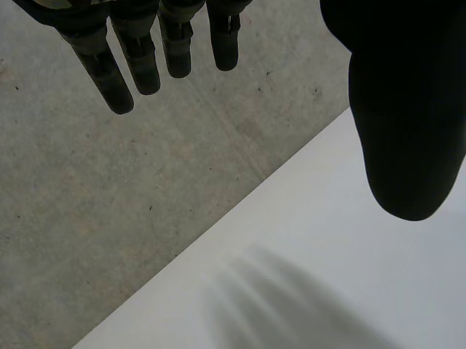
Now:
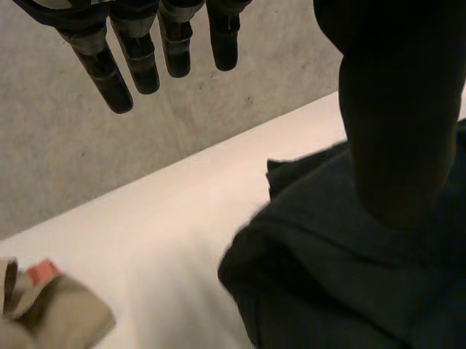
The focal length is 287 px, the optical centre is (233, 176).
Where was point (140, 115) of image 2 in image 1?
[202, 144]
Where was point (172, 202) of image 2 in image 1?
[280, 234]
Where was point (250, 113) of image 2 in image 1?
[323, 106]
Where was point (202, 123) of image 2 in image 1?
[272, 134]
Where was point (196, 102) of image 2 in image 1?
[259, 111]
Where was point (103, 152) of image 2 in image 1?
[172, 198]
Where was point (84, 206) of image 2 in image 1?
[166, 269]
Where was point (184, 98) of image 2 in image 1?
[244, 110]
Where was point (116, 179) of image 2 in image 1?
[193, 226]
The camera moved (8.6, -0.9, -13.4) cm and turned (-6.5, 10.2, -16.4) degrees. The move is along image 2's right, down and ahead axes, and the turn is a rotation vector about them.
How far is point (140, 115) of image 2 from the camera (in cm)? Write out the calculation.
Match in image 1: (202, 144)
Lens distortion: small
With the camera's turn undone = (202, 144) rotated by (6.5, -10.2, 16.4) degrees = (164, 94)
Disparity in x = 164 - 140 = 24 px
Pixels from centre = 164 - 233 = -69 px
Depth = (focal length * move right - pixels from centre * move ahead) / disparity = (287 * 8.6 - (-69) * (-13.4)) / 24 = (2468.2 - 924.6) / 24 = 1543.6 / 24 = 64.3 cm
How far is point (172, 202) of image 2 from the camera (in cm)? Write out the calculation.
Match in image 1: (280, 234)
Lens distortion: small
With the camera's turn undone = (280, 234) rotated by (6.5, -10.2, 16.4) degrees = (216, 204)
Disparity in x = 216 - 172 = 44 px
Pixels from centre = 216 - 233 = -17 px
Depth = (focal length * move right - pixels from centre * move ahead) / disparity = (287 * 8.6 - (-17) * (-13.4)) / 44 = (2468.2 - 227.8) / 44 = 2240.4 / 44 = 50.9 cm
